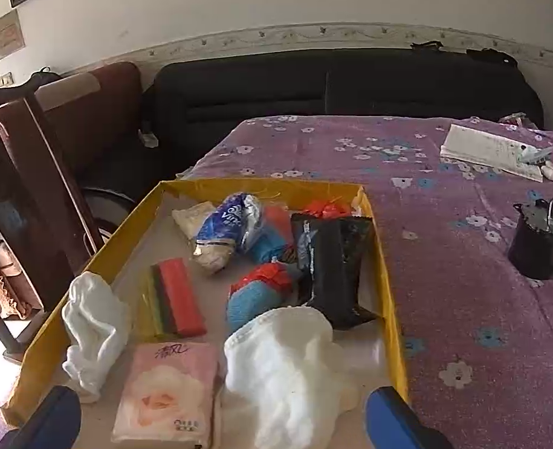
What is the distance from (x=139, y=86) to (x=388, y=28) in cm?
128.3

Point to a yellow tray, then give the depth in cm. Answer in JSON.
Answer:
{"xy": [385, 300], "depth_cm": 24.4}

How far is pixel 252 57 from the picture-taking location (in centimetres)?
160.3

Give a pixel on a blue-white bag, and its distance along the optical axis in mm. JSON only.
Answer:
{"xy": [229, 226], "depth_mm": 326}

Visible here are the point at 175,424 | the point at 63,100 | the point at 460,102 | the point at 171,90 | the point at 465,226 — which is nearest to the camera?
the point at 175,424

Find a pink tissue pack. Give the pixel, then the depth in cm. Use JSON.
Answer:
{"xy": [166, 402], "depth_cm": 18.1}

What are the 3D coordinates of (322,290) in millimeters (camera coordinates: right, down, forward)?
(32, 45, 252)

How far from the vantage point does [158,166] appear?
1.488 metres

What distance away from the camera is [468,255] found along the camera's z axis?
1.116 ft

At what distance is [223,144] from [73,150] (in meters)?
0.922

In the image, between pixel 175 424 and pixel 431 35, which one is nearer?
pixel 175 424

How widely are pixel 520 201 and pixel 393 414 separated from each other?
0.468 m

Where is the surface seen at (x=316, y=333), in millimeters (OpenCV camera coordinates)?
(24, 62, 207)

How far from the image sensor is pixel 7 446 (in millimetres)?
58

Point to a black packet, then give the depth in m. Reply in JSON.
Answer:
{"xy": [332, 266], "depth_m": 0.267}

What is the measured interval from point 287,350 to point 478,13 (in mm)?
1962

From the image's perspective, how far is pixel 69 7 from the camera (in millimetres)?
1624

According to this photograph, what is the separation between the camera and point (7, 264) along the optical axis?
1.250 meters

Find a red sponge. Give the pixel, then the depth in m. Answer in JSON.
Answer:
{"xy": [175, 296], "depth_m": 0.271}

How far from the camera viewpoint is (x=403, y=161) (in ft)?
1.854

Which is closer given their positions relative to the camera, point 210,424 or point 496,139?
point 210,424

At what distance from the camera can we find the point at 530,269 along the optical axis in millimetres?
303
